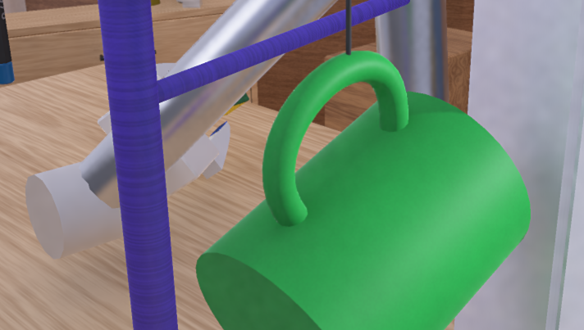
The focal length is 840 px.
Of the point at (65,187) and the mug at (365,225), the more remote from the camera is the point at (65,187).
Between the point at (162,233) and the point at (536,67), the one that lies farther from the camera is the point at (162,233).
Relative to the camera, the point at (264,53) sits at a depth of 0.40m.
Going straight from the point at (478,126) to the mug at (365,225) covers 0.06m.
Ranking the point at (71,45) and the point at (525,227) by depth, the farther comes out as the point at (71,45).
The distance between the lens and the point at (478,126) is 0.28m.
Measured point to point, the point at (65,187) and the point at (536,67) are 0.49m apart.
